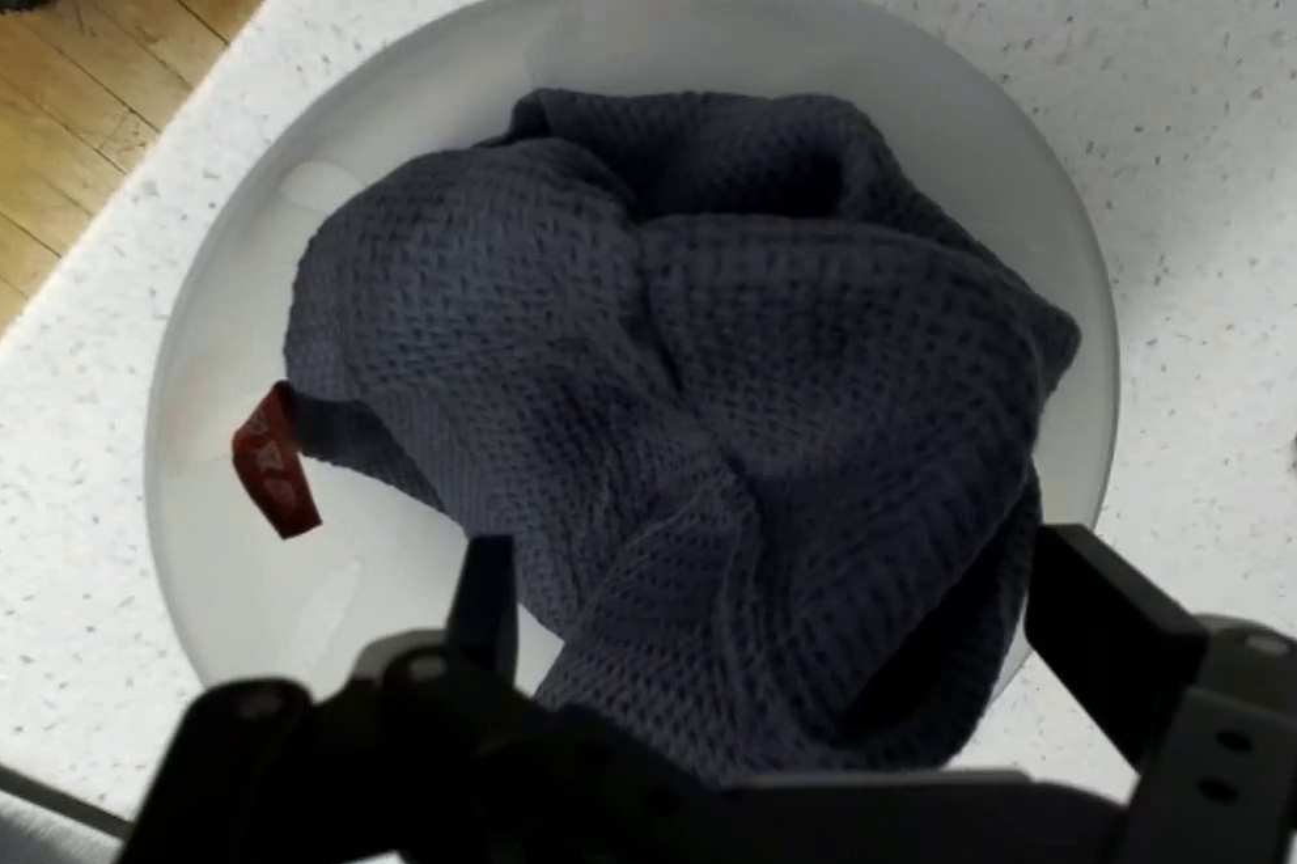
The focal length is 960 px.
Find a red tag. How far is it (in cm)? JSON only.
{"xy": [262, 443], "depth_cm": 20.7}
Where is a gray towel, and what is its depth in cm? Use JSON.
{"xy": [664, 342], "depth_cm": 17.8}
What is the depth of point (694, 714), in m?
0.159
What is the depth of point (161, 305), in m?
0.247
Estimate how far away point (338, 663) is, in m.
0.242
